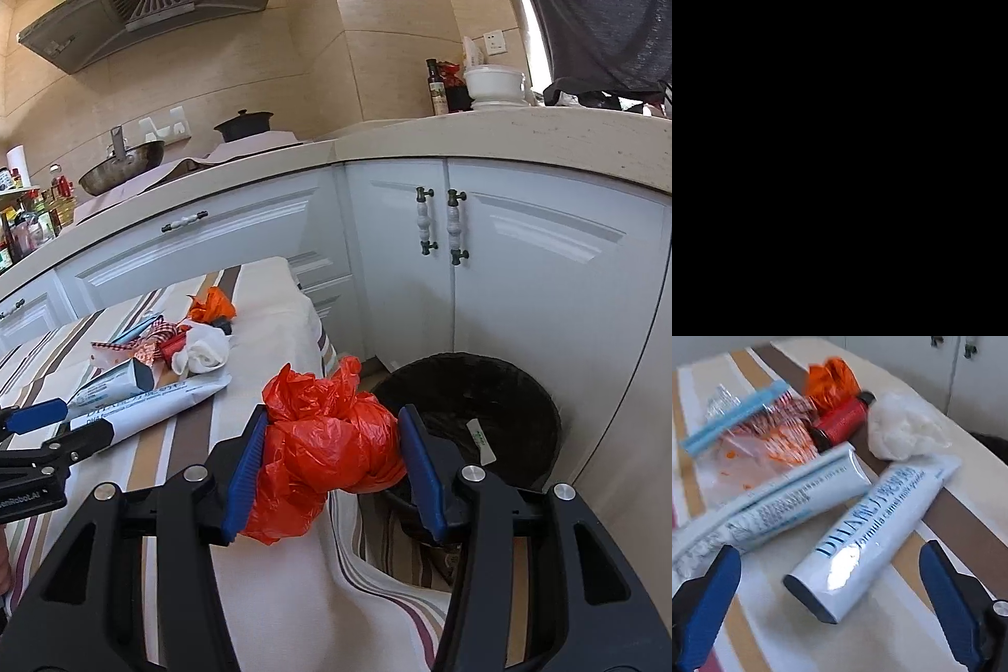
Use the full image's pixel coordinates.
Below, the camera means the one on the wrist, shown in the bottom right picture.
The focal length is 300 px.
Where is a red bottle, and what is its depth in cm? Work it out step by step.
Location: (840, 426)
Edge pixels: (835, 408), (853, 434)
Size in the image = √((853 - 835)² + (434 - 408)²) = 32 px
Physical size ≈ 2.3 cm
Distance from the camera = focal length × physical size / size in the image = 300 × 2.3 / 32 = 21.6 cm
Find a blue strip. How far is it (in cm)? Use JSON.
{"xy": [736, 419], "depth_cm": 19.3}
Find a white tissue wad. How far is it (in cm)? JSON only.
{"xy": [901, 428], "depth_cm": 17.5}
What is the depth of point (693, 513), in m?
0.171
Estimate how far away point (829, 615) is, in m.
0.106
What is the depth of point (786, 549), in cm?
15.2
